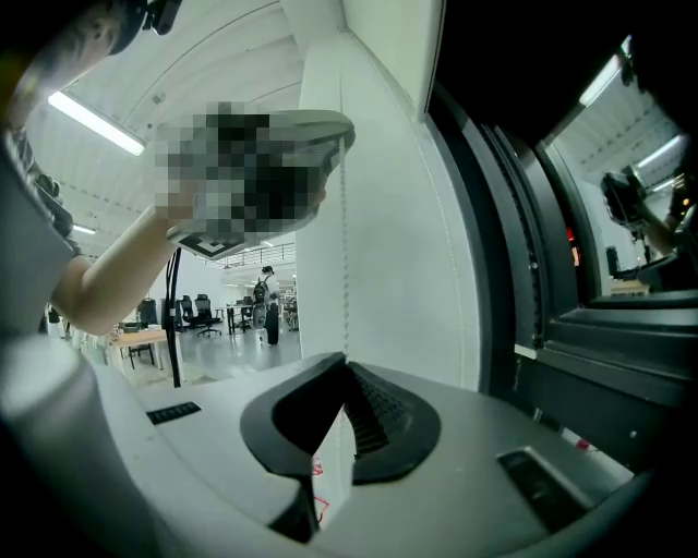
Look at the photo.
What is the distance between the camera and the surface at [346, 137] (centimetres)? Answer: Somewhere near 13 cm.
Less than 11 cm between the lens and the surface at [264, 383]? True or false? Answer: true
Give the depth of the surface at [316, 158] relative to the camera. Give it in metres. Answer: 0.14 m from the camera.
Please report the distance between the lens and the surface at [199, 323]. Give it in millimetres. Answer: It's about 3042 mm away.
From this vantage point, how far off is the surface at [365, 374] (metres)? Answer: Maybe 0.08 m.
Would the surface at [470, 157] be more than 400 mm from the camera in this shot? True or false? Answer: false
